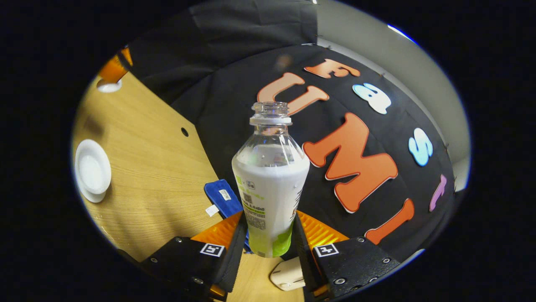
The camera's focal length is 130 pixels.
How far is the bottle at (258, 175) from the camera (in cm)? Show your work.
True size ≈ 5.0 cm
Endpoints: (232, 169), (303, 187)
Size in the image = √((303 - 232)² + (187 - 169)²) = 73 px
Depth = focal length × true size / size in the image = 130 × 5.0 / 73 = 8.9 cm
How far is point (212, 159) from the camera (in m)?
0.58
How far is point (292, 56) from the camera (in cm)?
63.1
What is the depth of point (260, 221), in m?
0.10
